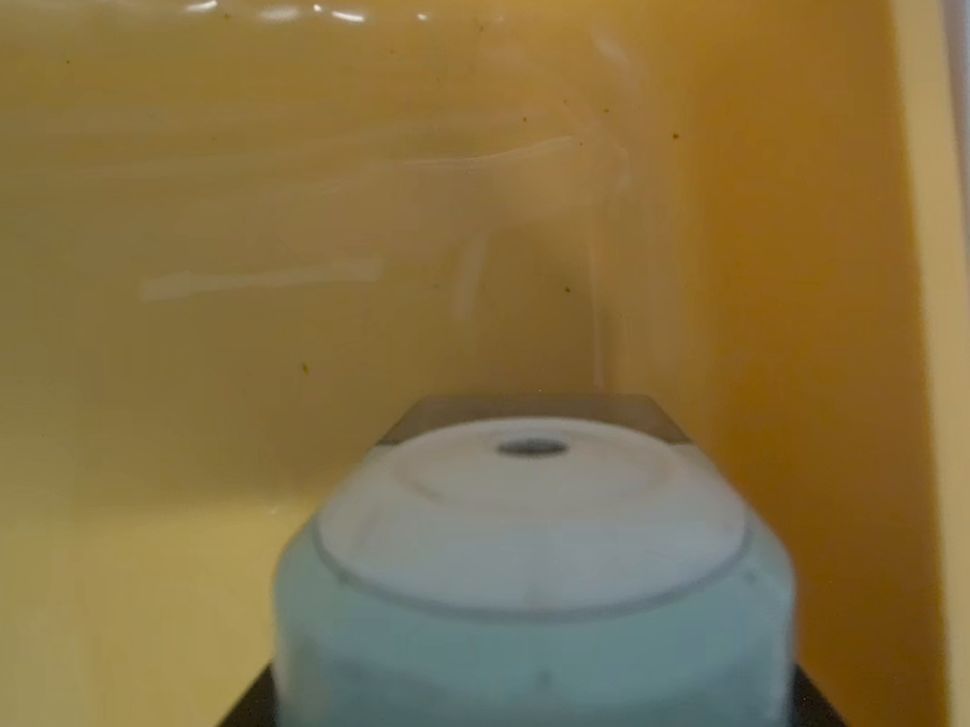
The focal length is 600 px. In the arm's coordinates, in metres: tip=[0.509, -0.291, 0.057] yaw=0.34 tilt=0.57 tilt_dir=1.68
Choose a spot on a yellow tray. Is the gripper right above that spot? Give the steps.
Yellow tray: pixel (209, 98)
Where the gripper would land: (498, 547)
Error right in the picture ≈ -0.064 m
Error up in the picture ≈ 0.094 m
Picture right, in the arm's axes = (cos(yaw), sin(yaw)) = (cos(0.34), sin(0.34)) = (0.943, 0.333)
Picture up, in the arm's axes = (-sin(yaw), cos(yaw)) = (-0.333, 0.943)
Move = error right × picture right + error up × picture up = -0.064 × (0.943, 0.333) + 0.094 × (-0.333, 0.943) = (-0.092, 0.067) m
New position = tip + move = (0.509, -0.291) + (-0.092, 0.067) = (0.417, -0.224) m
Distance to move = √((-0.092)² + 0.067²) = 0.114 m
Lined up (within 0.02 m)? 0.114 ≥ 0.02, so no
